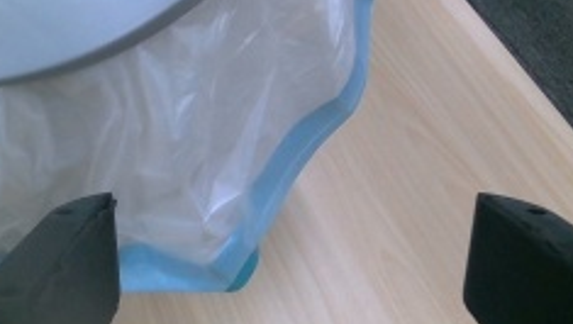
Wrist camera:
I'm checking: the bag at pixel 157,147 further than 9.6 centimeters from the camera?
Yes
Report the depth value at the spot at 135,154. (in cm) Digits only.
14.6
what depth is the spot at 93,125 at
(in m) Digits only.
0.134
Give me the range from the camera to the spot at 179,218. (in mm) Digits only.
171
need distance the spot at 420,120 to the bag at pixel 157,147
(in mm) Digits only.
297
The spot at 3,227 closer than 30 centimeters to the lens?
Yes
